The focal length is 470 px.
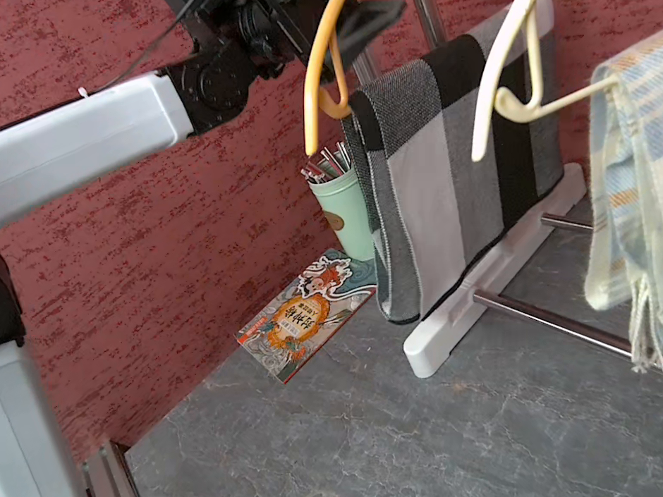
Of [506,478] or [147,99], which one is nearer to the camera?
[147,99]

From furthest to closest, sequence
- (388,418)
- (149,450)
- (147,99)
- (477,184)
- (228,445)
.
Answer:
(149,450)
(228,445)
(388,418)
(477,184)
(147,99)

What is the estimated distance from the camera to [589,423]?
435 mm

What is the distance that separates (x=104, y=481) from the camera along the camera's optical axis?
72.5 cm

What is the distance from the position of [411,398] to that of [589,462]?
0.211 meters

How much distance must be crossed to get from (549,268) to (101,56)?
672mm

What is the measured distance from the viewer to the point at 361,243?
818mm

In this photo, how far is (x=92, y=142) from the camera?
0.391 meters

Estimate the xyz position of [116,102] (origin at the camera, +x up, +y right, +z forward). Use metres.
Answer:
(0.105, -0.164, 0.394)

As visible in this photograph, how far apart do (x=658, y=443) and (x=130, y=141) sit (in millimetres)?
514

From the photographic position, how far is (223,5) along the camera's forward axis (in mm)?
435

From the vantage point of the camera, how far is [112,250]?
29.68 inches

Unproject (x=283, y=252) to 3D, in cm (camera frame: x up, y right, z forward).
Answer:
(-0.7, -8.3, 90.9)

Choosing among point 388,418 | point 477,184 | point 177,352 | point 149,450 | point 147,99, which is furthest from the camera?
point 177,352

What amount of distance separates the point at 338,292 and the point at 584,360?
0.409m

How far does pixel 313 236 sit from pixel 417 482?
534 mm

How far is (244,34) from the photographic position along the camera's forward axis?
0.434 metres

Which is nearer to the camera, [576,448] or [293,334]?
[576,448]

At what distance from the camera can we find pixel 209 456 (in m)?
0.661

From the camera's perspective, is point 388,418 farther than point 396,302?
Yes

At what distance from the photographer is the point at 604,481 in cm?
39.1

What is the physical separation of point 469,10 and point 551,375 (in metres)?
0.493

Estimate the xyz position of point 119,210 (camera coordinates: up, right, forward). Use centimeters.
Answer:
(5.1, -30.9, 74.9)
